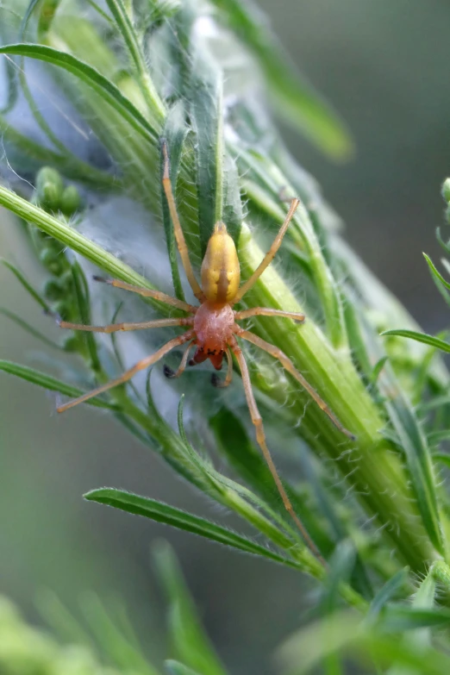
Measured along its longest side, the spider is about three centimetres.
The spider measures two centimetres across.
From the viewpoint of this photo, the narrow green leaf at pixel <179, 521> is six centimetres away.
